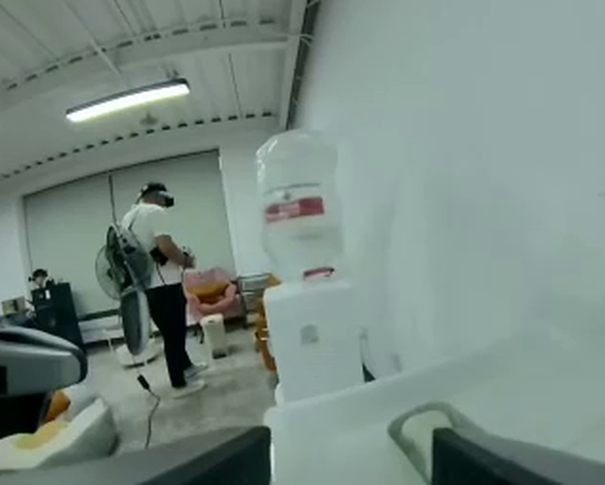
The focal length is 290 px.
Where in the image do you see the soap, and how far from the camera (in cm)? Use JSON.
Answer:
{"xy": [424, 426], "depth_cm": 22.6}

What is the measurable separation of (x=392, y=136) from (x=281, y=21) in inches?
79.48

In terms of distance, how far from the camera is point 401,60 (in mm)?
893

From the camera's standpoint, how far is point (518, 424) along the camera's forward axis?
0.196 metres

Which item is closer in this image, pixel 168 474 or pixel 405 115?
pixel 168 474

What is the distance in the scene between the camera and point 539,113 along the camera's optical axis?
410 mm

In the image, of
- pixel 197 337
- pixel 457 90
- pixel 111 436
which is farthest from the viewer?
pixel 197 337

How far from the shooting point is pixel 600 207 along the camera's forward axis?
1.018 feet

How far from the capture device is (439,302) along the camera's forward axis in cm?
81.8

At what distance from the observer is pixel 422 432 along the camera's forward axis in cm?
21.9

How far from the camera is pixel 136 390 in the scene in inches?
84.66

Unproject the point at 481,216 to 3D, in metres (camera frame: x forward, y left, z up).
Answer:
(0.605, -0.418, 0.072)

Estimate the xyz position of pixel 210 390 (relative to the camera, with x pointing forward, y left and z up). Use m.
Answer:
(2.002, 0.729, -1.103)

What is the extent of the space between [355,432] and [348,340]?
2.044 ft

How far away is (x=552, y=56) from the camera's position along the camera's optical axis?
0.354m

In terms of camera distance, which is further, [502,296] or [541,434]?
[502,296]

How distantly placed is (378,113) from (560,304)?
1004mm

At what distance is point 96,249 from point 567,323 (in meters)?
5.235
